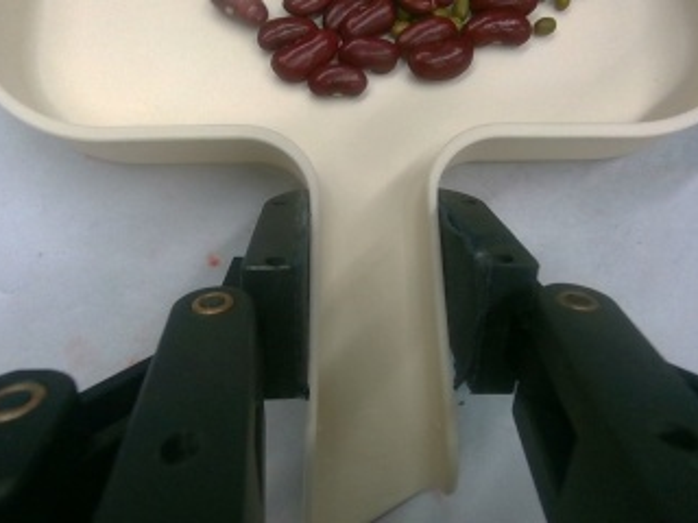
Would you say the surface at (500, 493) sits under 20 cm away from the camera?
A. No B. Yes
B.
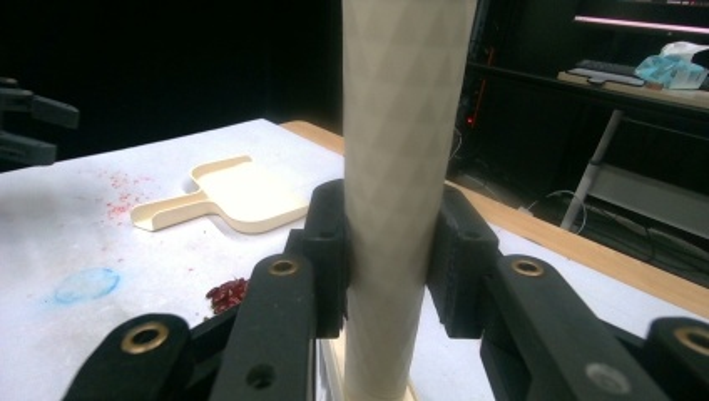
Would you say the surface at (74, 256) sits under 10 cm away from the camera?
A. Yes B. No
B.
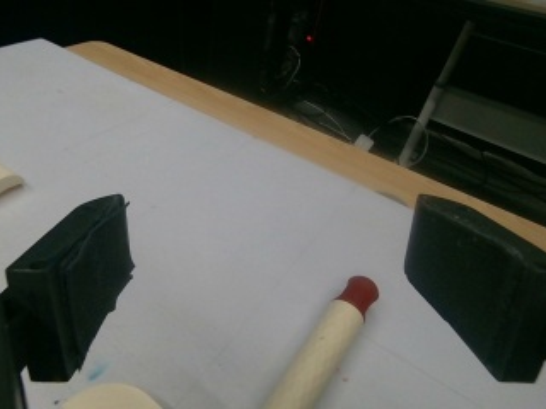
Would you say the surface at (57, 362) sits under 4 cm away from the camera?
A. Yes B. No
B.
